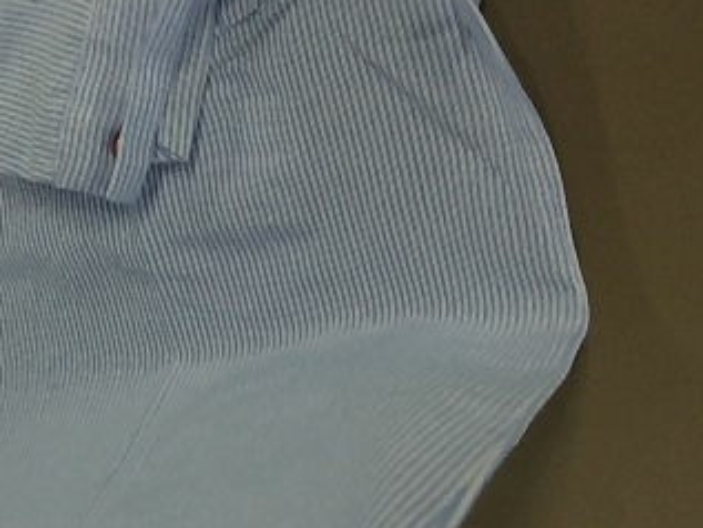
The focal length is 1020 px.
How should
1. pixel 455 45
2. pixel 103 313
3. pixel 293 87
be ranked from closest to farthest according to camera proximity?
pixel 455 45 → pixel 293 87 → pixel 103 313

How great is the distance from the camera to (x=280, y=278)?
327 millimetres

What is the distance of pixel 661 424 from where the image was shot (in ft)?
1.022

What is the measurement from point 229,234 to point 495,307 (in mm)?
90

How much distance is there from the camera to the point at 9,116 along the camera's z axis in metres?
0.351

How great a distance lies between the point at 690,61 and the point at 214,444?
0.554 ft

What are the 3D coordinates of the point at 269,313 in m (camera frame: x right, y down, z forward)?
(-0.026, 0.016, 0.326)

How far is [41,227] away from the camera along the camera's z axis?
35.7 cm

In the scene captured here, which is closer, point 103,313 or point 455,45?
point 455,45

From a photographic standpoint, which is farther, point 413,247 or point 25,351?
point 25,351

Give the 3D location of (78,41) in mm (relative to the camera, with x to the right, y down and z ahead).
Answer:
(-92, -75, 338)

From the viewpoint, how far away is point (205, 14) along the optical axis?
32.5 centimetres

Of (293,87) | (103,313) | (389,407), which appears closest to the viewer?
(389,407)

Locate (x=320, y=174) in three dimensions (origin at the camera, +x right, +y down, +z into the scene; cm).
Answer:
(-1.0, -2.8, 32.1)

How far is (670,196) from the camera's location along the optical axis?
0.294 m

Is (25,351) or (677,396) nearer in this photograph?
(677,396)

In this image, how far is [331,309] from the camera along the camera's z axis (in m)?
0.319

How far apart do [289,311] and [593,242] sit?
3.68 inches

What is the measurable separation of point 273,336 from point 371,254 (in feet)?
0.133

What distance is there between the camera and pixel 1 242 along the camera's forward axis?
1.191 ft

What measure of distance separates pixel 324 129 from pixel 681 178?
0.341ft

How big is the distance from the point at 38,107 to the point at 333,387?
0.476ft

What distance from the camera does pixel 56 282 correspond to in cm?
35.5
